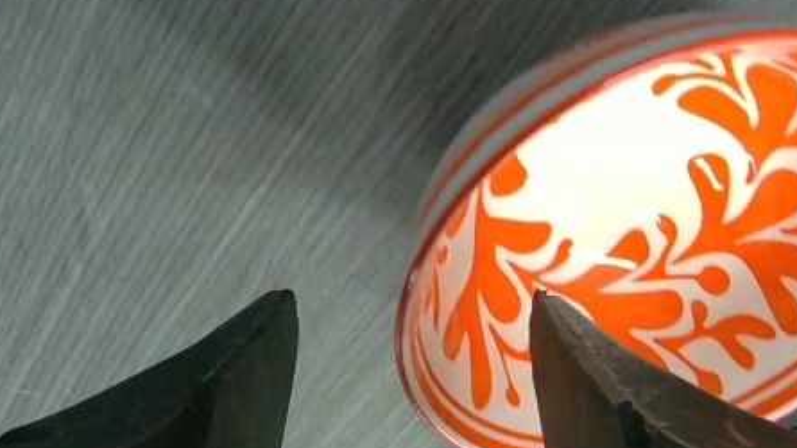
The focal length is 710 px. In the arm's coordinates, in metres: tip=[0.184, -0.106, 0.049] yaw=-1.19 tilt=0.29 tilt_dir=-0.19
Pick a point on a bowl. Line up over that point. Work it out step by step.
Bowl: pixel (740, 189)
Going straight down, the gripper lands at: (411, 309)
Offset right in the picture ≈ 0.085 m
Offset up in the picture ≈ 0.007 m
Picture right, in the arm's axes = (cos(yaw), sin(yaw)) = (cos(-1.19), sin(-1.19)) = (0.372, -0.928)
Picture up, in the arm's axes = (-sin(yaw), cos(yaw)) = (0.928, 0.372)
Move = offset right × picture right + offset up × picture up = 0.085 × (0.372, -0.928) + 0.007 × (0.928, 0.372) = (0.038, -0.076) m
Target = tip + move = (0.184, -0.106) + (0.038, -0.076) = (0.222, -0.182) m
Length of the move = √(0.038² + (-0.076)²) = 0.085 m
Lined up already (within 0.02 m)? 0.085 ≥ 0.02, so no
